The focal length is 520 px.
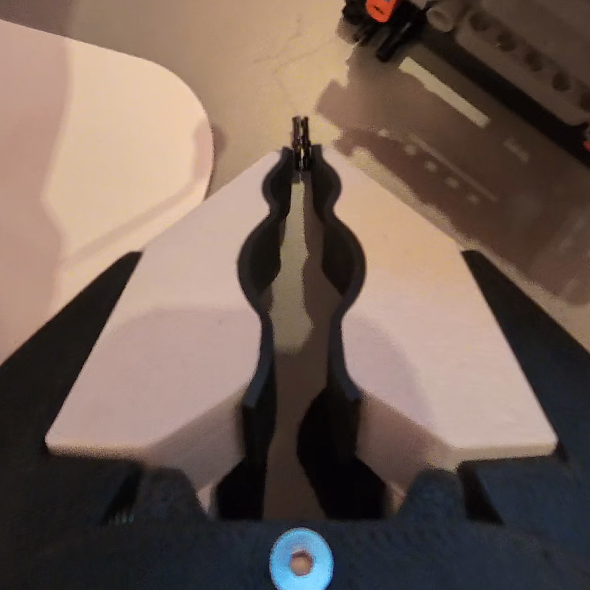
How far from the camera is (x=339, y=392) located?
0.075 m

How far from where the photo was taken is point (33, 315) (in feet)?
0.513

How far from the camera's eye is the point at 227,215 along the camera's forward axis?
4.07 inches

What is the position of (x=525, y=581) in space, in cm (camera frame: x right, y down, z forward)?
(2.2, 2.6, 5.3)

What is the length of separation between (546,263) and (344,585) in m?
0.133

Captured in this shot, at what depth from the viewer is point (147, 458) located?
0.067 m

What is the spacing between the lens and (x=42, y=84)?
15.0 centimetres

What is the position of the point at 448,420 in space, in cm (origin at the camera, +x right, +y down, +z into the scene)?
(2.0, 1.5, 7.0)

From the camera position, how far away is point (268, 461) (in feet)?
0.537

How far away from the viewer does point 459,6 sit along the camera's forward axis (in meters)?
0.111

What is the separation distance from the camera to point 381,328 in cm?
8.1

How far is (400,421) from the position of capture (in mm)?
70

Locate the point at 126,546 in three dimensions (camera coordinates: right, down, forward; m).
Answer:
(-0.016, 0.024, 0.056)
